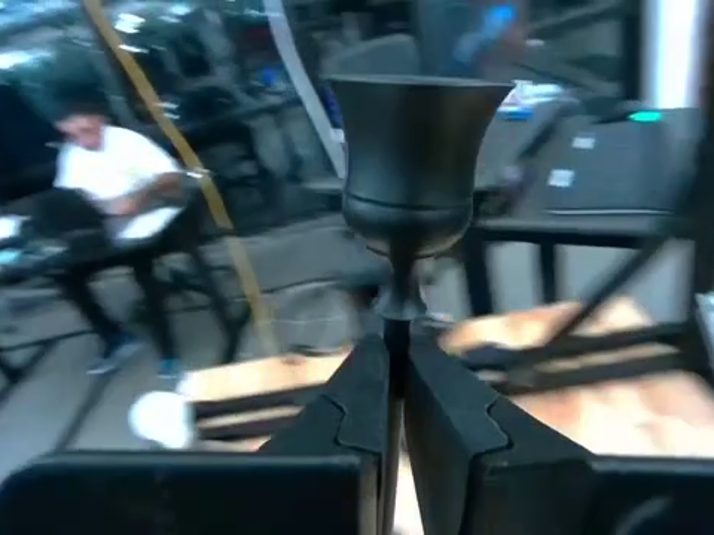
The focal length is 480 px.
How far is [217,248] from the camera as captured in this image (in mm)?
3622

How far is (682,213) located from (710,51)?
0.512 feet

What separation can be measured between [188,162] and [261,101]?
1.052m

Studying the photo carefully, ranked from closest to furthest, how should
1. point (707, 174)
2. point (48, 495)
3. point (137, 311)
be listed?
point (48, 495) < point (707, 174) < point (137, 311)

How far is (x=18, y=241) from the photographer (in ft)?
7.522

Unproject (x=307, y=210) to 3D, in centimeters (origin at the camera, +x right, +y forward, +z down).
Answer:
(-41.3, 398.0, -47.1)

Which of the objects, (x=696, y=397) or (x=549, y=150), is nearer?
(x=696, y=397)

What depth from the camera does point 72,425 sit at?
2.212 meters

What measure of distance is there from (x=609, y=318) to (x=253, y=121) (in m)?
3.470

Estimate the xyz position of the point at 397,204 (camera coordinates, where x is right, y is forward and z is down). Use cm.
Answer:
(0.7, 8.9, -1.2)

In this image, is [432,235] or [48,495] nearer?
[48,495]

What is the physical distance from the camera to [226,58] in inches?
139.20

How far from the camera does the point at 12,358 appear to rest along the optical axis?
2915 millimetres

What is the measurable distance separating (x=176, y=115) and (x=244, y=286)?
1.489 meters

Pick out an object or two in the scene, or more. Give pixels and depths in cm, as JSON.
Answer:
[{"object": "slim black metal candlestick holder", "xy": [409, 164], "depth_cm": 8.6}]

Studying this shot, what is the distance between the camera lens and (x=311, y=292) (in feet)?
9.375

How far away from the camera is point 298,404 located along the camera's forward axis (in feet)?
2.363

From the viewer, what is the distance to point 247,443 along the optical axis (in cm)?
68.3
